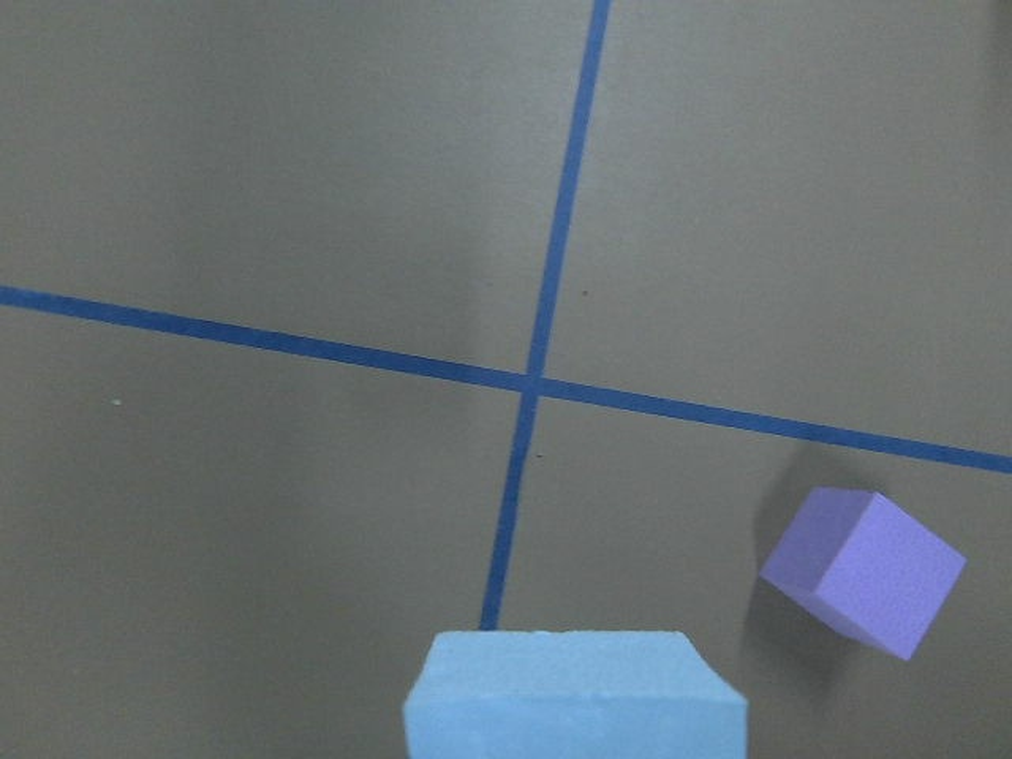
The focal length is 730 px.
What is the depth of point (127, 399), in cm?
37.8
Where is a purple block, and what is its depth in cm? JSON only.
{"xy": [856, 560], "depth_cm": 36.1}
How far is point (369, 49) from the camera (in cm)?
41.1
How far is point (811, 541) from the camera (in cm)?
38.8
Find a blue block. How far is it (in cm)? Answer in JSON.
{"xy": [494, 694], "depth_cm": 12.3}
